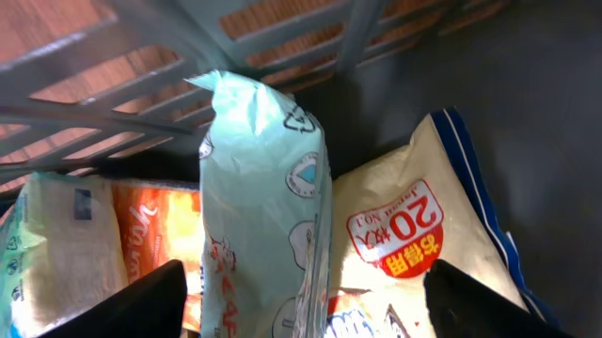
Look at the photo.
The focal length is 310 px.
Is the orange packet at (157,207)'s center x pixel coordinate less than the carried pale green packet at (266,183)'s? yes
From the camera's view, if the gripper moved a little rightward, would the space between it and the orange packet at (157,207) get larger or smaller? larger
